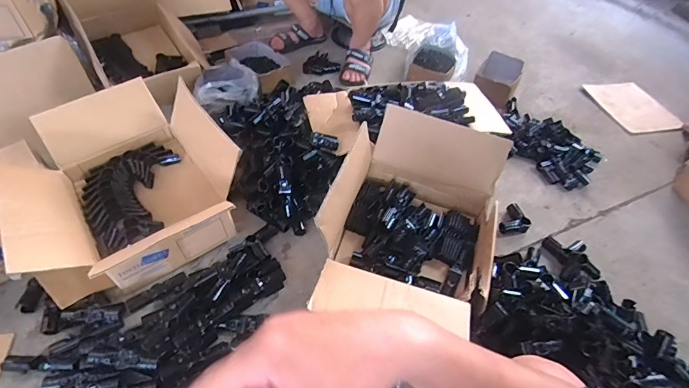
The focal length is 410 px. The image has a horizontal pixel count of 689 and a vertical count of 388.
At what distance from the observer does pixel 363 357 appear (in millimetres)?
259

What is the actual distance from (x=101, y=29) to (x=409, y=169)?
120.1cm

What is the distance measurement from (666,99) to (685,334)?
1532 mm

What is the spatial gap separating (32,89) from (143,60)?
1.115 feet

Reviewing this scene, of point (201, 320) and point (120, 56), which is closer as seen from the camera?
point (201, 320)

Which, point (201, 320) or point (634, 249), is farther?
point (634, 249)

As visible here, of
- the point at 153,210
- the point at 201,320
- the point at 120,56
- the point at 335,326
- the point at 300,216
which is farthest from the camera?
the point at 120,56

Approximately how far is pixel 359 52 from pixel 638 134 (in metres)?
1.049

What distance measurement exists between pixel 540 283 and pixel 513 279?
65mm

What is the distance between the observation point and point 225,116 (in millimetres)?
1224

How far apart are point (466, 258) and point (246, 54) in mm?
1106

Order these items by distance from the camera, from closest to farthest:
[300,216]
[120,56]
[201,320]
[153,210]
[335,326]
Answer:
1. [335,326]
2. [201,320]
3. [153,210]
4. [300,216]
5. [120,56]

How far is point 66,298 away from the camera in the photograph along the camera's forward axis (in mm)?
844

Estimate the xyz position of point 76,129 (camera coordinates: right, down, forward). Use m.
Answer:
(-0.647, -0.156, 0.978)

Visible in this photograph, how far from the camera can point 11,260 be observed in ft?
2.299

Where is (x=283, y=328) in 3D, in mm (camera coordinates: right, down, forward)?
(-41, 91, 275)

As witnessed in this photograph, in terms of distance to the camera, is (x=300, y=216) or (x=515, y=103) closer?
(x=300, y=216)

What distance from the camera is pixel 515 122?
136.2 centimetres

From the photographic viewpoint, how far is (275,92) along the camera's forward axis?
127.9 cm

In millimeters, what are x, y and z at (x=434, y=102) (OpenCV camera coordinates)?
(256, -262, 1158)

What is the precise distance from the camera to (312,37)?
66.70 inches

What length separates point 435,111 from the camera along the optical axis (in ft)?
3.696

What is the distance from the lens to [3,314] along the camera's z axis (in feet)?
2.778
